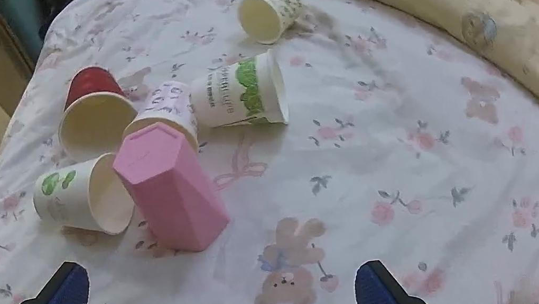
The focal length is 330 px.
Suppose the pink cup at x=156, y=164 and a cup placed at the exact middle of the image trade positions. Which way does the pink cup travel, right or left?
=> right
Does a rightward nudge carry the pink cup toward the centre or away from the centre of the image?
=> toward the centre
